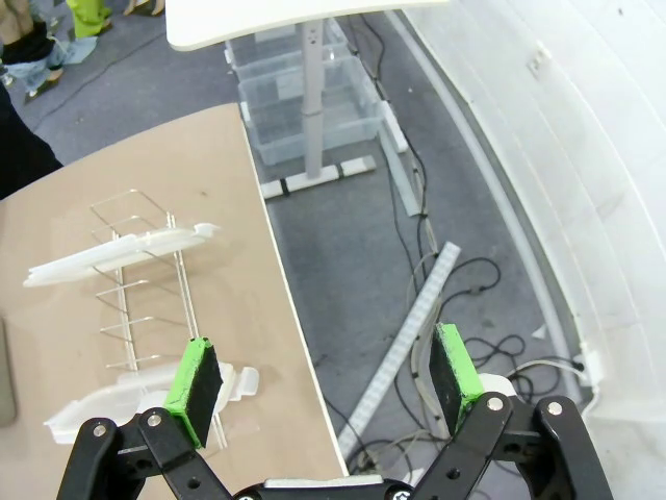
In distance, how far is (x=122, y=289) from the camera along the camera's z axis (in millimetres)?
439

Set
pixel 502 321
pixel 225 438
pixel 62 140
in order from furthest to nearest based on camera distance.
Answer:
pixel 62 140
pixel 502 321
pixel 225 438

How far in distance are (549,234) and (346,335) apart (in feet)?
2.915

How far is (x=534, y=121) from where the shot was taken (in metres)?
1.184

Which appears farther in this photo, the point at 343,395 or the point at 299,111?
the point at 299,111

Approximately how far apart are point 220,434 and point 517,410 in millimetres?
386

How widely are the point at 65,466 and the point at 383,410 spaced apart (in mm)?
1070

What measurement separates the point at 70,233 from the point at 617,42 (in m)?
1.282

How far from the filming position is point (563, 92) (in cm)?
97.6

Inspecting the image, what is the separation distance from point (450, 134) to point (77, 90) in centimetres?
196.9

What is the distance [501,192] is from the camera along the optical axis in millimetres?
1530

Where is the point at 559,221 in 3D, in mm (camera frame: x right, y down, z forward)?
(853, -137, 1244)

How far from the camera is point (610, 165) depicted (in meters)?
0.893

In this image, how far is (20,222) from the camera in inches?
18.19

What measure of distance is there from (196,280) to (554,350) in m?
1.435

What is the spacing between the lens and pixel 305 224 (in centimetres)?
145.1

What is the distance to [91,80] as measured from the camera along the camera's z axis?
1614mm

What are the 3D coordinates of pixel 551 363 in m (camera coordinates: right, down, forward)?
(0.871, 0.419, 1.297)

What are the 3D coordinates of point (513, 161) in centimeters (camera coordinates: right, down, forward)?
(75.2, -39.9, 141.9)

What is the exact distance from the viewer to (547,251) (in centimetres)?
136.4

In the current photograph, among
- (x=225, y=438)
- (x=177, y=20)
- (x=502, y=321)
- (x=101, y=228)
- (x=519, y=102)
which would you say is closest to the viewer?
(x=225, y=438)

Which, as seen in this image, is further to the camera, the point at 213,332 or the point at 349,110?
the point at 349,110

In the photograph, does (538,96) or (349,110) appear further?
(349,110)
